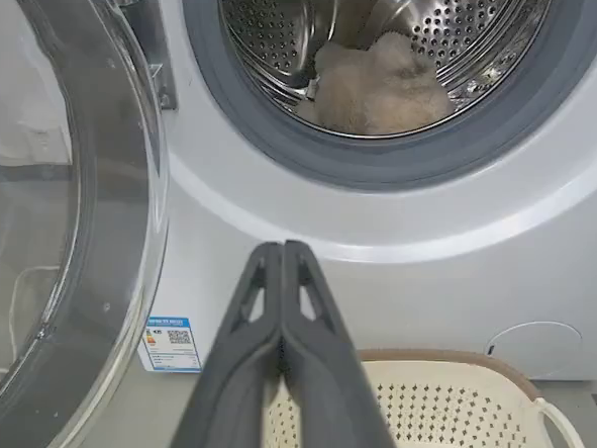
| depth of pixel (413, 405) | 0.571 m |
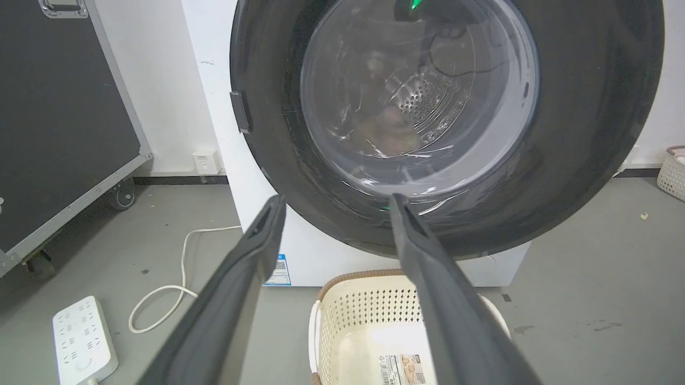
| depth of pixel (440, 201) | 0.447 m |
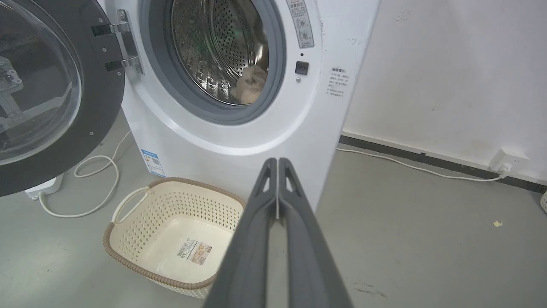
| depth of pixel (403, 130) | 0.875 m |
